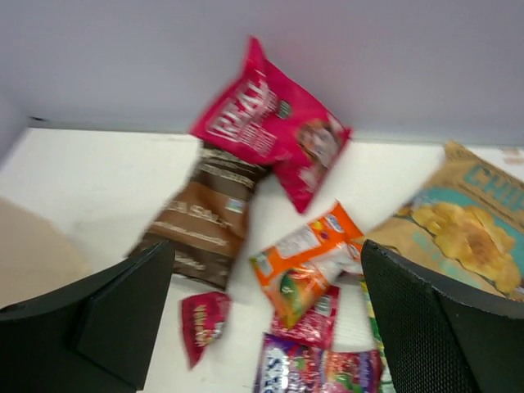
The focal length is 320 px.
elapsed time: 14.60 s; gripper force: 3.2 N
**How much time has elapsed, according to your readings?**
14.60 s

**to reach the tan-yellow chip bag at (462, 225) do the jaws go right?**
yep

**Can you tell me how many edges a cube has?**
12 edges

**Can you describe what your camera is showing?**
Several colorful snack-style packets lie scattered on a white surface against a pale grey wall, with two black gripper fingers in the foreground.

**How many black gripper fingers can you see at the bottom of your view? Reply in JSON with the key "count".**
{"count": 2}

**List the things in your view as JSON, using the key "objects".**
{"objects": ["magenta packet", "brown packet", "orange and white packet", "tan-yellow chip bag", "small dark pink packet", "purple packet", "white surface", "black gripper fingers"]}

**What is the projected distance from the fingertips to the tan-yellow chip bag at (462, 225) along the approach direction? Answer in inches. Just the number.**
5.4

